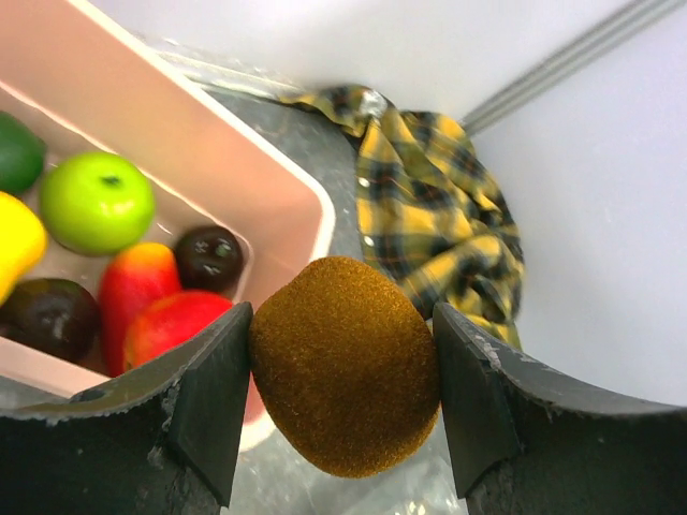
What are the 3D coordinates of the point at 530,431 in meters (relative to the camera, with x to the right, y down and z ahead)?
(0.030, 0.029, 0.069)

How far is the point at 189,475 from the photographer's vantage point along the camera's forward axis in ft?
0.281

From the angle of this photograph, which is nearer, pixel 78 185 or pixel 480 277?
pixel 78 185

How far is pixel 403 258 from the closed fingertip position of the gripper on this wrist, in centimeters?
47.8

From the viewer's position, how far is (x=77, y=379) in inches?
7.51

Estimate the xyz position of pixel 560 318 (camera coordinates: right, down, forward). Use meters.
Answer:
(0.402, 0.117, 0.795)

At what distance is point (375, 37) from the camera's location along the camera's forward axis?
0.555m

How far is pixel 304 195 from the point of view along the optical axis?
1.150 ft

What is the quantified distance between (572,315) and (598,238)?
150 millimetres

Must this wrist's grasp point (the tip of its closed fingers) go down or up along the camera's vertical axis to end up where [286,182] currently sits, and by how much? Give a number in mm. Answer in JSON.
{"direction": "up", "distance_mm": 80}

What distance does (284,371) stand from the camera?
0.120 meters

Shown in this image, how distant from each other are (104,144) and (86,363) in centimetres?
17.7

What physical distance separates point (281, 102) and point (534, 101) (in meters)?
0.509

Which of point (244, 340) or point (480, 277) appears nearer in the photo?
point (244, 340)

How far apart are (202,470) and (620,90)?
2.817ft

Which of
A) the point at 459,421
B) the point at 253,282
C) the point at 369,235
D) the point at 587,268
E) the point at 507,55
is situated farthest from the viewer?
the point at 587,268

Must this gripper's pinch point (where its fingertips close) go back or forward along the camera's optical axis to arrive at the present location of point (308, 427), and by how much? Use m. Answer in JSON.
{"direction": "back", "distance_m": 0.032}

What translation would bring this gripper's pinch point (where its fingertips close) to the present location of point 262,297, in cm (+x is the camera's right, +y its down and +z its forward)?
(-7.2, 1.5, 20.6)

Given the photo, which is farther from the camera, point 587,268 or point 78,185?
point 587,268

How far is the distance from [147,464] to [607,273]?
83.2 centimetres

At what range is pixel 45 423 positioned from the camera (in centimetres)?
4.6

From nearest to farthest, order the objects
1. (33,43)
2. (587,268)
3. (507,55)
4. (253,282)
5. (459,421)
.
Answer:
(459,421)
(33,43)
(253,282)
(507,55)
(587,268)

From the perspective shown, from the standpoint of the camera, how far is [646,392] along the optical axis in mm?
713

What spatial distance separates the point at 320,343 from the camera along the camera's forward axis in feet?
0.395

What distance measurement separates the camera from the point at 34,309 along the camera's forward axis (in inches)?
10.13

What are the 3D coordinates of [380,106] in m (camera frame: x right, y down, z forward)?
(0.048, -0.238, 0.663)

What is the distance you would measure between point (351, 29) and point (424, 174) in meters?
0.264
